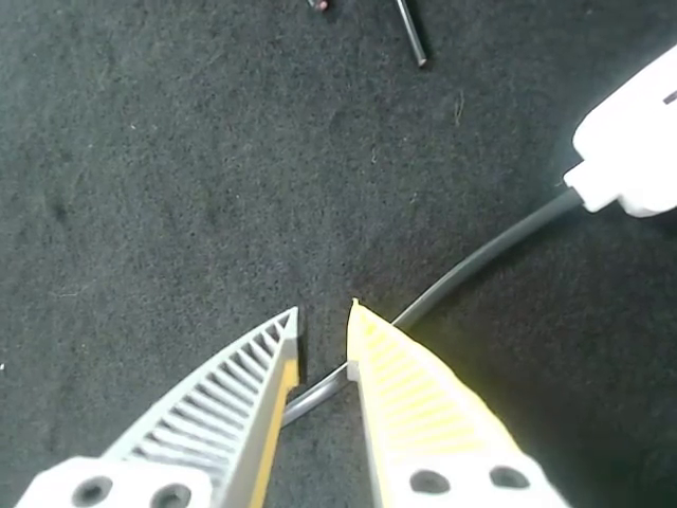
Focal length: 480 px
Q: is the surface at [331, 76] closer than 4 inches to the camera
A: nope
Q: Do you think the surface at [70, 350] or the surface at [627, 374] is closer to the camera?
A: the surface at [627, 374]
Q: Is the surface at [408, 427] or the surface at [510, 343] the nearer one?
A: the surface at [408, 427]
